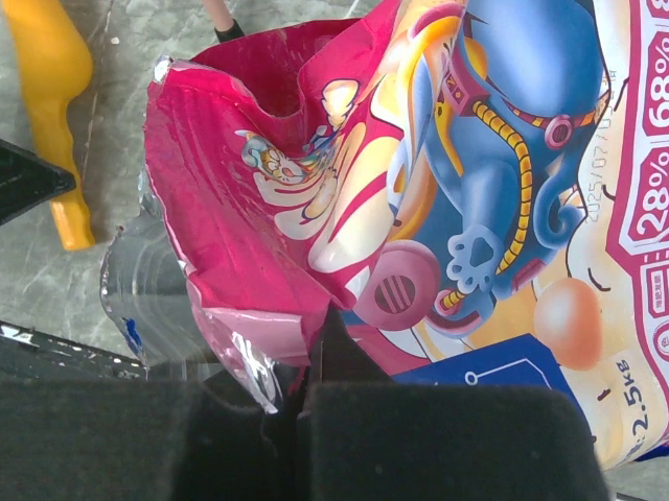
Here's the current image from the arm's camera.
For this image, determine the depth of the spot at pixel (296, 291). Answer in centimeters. 10.8 centimeters.
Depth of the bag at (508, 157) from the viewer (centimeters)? 14.9 centimeters.
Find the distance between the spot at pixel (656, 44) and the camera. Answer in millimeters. 158 millimeters.
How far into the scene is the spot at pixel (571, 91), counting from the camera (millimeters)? 152 millimeters.
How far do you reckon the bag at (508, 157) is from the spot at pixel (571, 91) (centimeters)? 3.2 centimeters.
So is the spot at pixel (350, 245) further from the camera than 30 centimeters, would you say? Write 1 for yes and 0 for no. 0
